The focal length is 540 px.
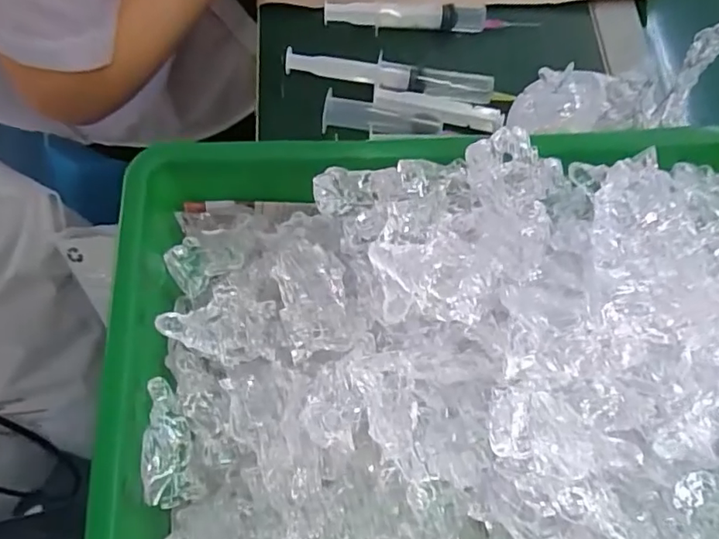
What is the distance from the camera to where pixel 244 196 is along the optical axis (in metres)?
0.354

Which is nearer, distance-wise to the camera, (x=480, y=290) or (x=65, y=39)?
(x=480, y=290)

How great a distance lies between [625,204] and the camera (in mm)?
274

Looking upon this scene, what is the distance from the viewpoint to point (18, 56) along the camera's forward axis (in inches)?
15.82

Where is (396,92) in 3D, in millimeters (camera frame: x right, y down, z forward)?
(30, -143, 447)

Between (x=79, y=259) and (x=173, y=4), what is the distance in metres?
0.324

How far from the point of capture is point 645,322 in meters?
0.247

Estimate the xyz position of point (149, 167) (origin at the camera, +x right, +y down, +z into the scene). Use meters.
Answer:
(-0.121, -0.058, 0.316)

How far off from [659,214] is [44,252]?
653 millimetres

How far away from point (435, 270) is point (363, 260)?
0.061 metres

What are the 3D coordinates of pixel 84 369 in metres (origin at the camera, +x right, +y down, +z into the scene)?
(-0.405, 0.147, 0.794)

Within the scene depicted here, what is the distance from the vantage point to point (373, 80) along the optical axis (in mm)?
451

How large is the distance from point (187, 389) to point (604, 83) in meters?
0.394

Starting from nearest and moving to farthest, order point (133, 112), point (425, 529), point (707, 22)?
point (425, 529), point (133, 112), point (707, 22)

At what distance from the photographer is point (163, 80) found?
55.6 cm

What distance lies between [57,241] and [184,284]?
39.4 cm

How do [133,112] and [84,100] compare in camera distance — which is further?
[133,112]

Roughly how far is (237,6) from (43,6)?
1.028 feet

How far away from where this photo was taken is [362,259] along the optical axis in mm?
311

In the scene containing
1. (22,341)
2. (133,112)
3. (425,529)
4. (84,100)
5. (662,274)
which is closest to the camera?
(662,274)

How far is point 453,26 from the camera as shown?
479 mm

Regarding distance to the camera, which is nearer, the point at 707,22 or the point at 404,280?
the point at 404,280

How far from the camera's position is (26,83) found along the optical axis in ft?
1.436
